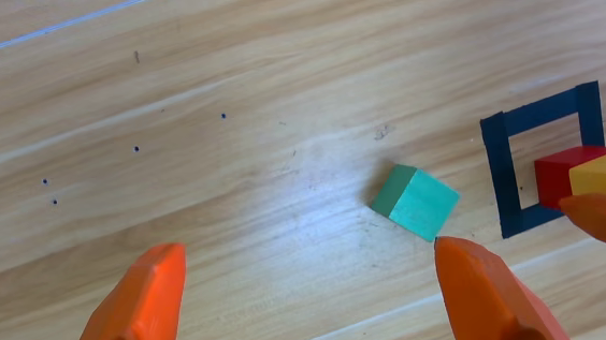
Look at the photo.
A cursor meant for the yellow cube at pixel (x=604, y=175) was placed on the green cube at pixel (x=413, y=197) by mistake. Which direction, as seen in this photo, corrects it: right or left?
right

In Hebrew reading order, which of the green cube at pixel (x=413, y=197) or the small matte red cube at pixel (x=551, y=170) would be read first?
the small matte red cube

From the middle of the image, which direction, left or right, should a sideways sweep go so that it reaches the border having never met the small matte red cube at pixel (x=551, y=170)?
left

